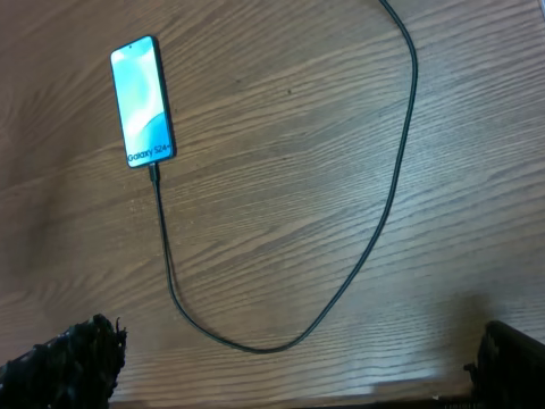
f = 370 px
less depth (the spot at pixel [73, 307] vs the spot at pixel [501, 184]):
The spot at pixel [501, 184].
less depth (the spot at pixel [74, 290] vs the spot at pixel [430, 59]):
The spot at pixel [430, 59].
less depth (the spot at pixel [53, 355] vs the spot at pixel [24, 96]):
The spot at pixel [53, 355].
the spot at pixel [1, 114]–the spot at pixel [53, 355] distance:
27.0 inches.
camera range to the spot at pixel [1, 114]:
24.2 inches.
the spot at pixel [501, 184] to the spot at pixel [24, 96] straight line:
26.1 inches.
